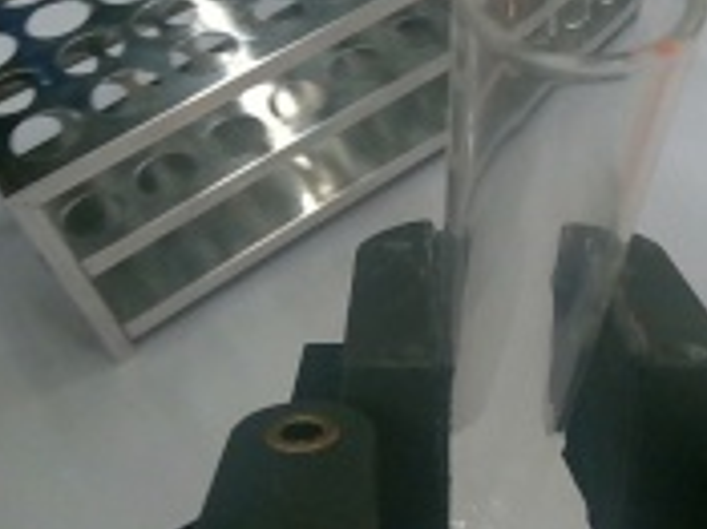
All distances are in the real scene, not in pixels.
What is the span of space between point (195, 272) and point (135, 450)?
0.185 ft

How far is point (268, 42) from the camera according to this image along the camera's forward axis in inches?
9.75

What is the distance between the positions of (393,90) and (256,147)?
47 millimetres

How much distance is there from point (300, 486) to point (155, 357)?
0.22m

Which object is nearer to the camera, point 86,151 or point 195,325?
point 86,151

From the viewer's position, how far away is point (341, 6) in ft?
0.83

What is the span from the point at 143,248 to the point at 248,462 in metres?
0.20

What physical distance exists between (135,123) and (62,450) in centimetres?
9.7

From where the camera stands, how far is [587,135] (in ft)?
0.21

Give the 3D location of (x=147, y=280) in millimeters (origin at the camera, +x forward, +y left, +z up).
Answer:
(270, 61, -5)

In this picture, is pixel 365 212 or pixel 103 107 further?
pixel 365 212

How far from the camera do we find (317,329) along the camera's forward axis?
27.1cm

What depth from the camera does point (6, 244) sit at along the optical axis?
322mm

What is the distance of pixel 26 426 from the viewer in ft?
0.88

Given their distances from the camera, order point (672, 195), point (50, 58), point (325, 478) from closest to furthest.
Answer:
point (325, 478)
point (50, 58)
point (672, 195)

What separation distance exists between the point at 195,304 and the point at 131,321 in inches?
0.90

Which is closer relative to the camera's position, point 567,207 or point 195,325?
point 567,207

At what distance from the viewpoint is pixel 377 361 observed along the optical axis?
7.9 cm

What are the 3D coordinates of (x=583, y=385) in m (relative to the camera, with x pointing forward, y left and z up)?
(0.088, -0.024, -0.012)

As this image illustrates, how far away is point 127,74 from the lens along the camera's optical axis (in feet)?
0.82

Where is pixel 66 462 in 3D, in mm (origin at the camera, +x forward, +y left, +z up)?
(257, 81, -57)

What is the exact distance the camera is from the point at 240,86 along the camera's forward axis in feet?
0.80

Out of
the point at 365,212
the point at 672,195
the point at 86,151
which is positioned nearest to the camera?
the point at 86,151
